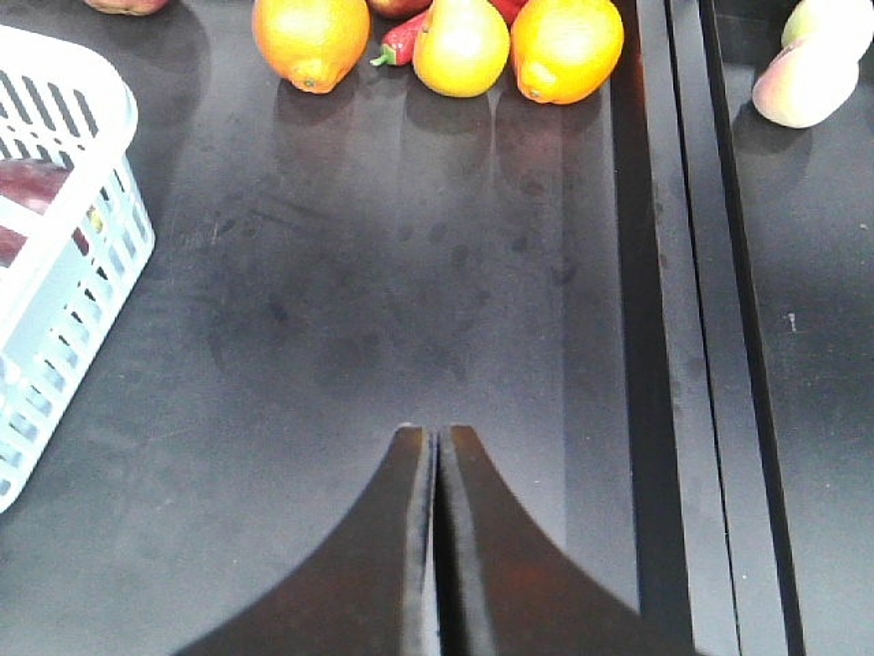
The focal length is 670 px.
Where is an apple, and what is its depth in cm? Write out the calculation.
Location: (811, 78)
Endpoints: (775, 57), (834, 109)
Span in pixels = √((834 − 775)² + (109 − 57)²) = 79 px
True span ≈ 6.8 cm
Depth = focal length × true span / span in pixels = 670 × 6.8 / 79 = 57.7 cm
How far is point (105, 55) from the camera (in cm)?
58.1
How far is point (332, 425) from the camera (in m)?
0.451
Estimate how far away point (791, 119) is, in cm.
59.4
